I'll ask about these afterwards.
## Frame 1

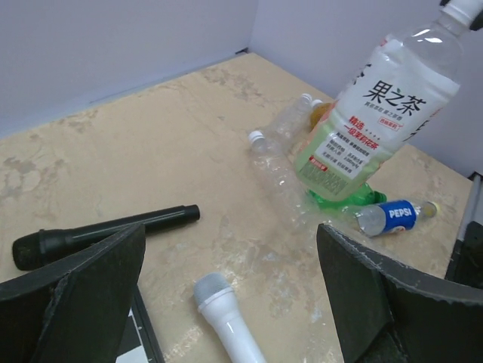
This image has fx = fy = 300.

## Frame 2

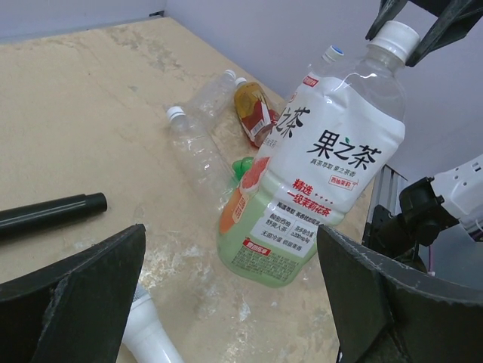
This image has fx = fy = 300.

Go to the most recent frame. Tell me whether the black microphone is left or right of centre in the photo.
left
